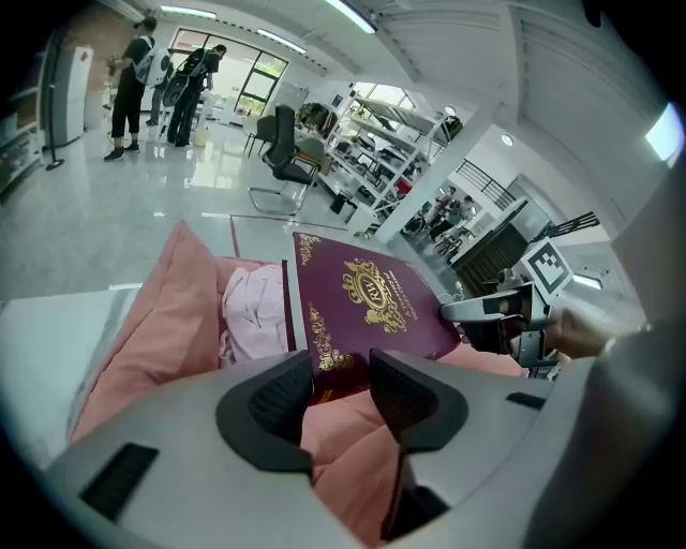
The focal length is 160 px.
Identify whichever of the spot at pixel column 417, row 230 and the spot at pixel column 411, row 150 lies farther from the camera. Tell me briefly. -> It would be the spot at pixel column 417, row 230.
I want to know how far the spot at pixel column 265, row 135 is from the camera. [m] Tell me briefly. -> The camera is 2.08 meters from the spot at pixel column 265, row 135.
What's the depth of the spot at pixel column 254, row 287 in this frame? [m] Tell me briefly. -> About 0.44 meters from the camera.
